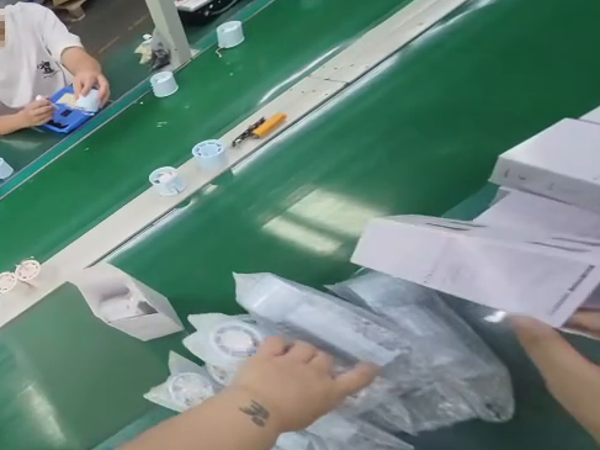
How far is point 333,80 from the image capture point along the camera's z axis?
3.132ft

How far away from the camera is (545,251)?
51.3cm

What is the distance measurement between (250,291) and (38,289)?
16.05 inches

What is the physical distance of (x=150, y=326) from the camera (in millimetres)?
571

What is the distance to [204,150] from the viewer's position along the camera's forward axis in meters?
0.789

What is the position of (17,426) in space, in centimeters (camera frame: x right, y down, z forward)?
(-38.8, 45.1, 52.4)

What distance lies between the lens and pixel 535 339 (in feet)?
1.580

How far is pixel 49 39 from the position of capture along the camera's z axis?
0.969m

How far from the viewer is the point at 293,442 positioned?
523mm

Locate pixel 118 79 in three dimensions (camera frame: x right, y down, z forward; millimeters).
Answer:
(-415, -545, 1053)

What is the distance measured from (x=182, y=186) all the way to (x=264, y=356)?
0.446 meters

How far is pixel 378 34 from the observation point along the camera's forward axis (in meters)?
1.037

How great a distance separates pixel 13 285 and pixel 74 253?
14.5 centimetres

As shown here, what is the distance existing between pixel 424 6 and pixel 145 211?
775 mm

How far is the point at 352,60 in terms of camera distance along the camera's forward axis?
3.240 feet

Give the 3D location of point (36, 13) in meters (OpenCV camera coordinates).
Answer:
(-0.615, -0.801, 0.937)
